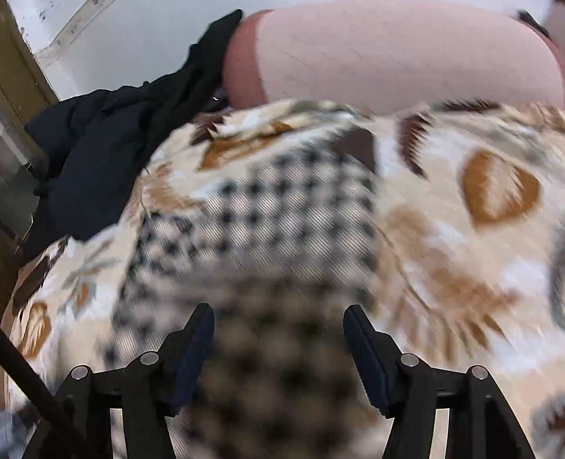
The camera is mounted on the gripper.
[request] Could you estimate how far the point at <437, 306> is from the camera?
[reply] 202 mm
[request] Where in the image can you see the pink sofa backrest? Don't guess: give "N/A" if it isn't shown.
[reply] <399, 55>
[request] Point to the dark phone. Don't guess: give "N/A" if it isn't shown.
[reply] N/A
